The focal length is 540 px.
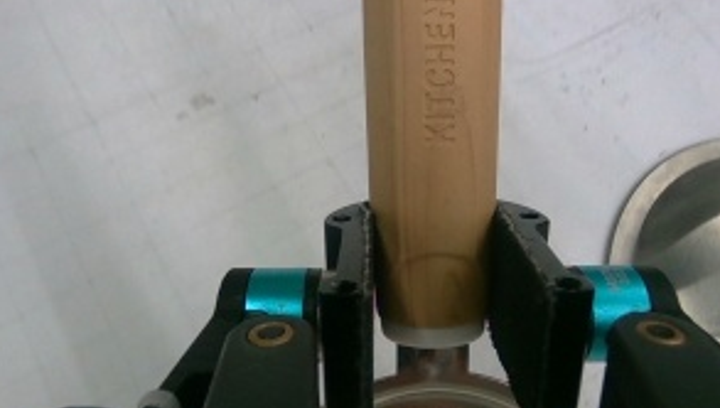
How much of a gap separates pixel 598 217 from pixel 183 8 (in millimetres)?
191

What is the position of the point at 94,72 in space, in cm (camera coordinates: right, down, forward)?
(-10.6, -5.3, 21.8)

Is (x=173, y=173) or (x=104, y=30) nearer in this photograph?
(x=173, y=173)

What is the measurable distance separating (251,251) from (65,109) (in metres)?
0.095

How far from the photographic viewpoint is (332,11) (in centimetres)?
23.6

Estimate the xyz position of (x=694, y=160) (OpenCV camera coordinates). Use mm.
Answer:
(135, -17, 211)

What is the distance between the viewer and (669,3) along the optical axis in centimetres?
24.5

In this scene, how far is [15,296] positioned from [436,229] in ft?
0.522

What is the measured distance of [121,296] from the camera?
184 mm

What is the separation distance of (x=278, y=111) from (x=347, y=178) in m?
0.040

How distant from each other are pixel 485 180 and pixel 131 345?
138mm

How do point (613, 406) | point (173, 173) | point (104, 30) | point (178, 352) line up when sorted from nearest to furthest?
1. point (613, 406)
2. point (178, 352)
3. point (173, 173)
4. point (104, 30)

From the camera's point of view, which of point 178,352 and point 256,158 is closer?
point 178,352

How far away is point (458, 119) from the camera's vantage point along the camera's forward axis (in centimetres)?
9.1

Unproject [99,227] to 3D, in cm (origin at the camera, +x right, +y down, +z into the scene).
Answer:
(-9.3, 0.8, 19.3)

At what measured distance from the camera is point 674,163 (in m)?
0.211

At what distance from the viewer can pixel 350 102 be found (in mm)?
218

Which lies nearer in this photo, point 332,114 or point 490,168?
point 490,168

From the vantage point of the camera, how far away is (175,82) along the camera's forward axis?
0.716 ft

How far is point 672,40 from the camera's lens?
0.237 m

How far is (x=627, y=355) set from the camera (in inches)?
2.46

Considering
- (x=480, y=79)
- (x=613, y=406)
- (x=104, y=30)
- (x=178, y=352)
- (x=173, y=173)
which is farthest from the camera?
(x=104, y=30)

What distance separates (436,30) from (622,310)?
0.052 m
